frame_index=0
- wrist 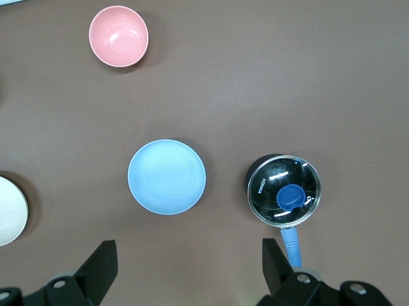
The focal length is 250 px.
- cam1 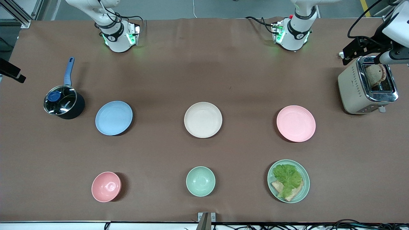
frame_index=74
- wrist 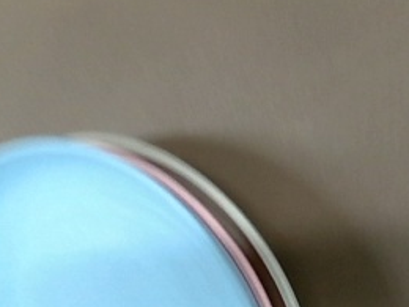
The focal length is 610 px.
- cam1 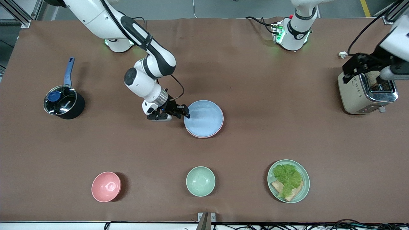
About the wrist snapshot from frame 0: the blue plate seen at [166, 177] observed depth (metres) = 0.658
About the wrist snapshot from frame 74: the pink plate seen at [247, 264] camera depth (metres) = 0.207
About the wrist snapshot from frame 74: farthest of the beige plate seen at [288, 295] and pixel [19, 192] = pixel [19, 192]
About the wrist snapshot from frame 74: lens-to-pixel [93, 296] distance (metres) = 0.258
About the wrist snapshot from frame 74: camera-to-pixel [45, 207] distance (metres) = 0.254
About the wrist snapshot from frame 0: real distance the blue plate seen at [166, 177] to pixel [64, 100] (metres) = 0.333
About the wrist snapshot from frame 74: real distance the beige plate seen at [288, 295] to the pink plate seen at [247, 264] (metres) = 0.021
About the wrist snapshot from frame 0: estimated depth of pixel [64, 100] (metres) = 0.638
